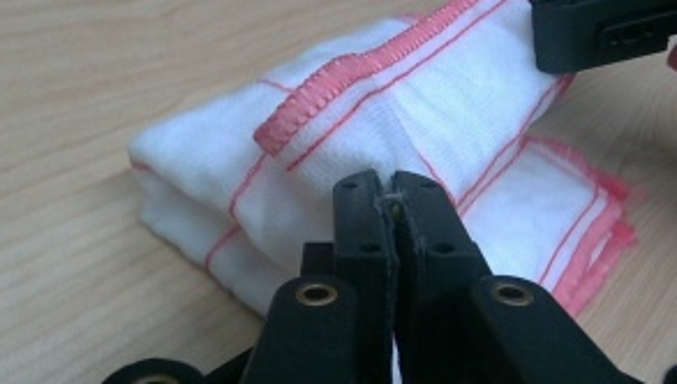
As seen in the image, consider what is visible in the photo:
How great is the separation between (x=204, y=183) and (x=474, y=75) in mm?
88

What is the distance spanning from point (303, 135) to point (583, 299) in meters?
0.127

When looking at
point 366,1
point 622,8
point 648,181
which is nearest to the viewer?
point 622,8

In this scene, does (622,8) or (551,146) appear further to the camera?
(551,146)

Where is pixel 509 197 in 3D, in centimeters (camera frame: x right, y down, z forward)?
(6.5, 0.2, 18.9)

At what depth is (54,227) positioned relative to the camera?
14.3 centimetres

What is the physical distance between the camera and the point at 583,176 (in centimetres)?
20.3

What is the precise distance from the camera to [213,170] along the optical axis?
0.132 m

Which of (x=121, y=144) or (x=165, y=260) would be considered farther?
(x=121, y=144)

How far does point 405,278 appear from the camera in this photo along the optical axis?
0.084 meters

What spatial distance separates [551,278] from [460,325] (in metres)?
0.114

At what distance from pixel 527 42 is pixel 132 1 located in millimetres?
162

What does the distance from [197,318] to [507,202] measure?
0.387 ft

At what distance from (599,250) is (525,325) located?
0.145 metres

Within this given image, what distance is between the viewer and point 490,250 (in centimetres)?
17.1

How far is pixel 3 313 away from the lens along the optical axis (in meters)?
0.125

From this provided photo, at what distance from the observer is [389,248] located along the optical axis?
0.082m

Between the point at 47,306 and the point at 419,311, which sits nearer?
the point at 419,311

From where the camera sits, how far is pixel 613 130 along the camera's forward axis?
0.248m

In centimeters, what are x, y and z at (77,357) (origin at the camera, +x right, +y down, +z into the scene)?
(-6.5, 4.1, 12.3)

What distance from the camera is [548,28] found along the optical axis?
0.534ft

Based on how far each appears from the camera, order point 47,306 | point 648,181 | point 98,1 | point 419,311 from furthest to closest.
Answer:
point 648,181 > point 98,1 > point 47,306 > point 419,311

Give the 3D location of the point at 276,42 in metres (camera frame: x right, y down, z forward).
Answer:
(-0.027, -0.066, 0.222)
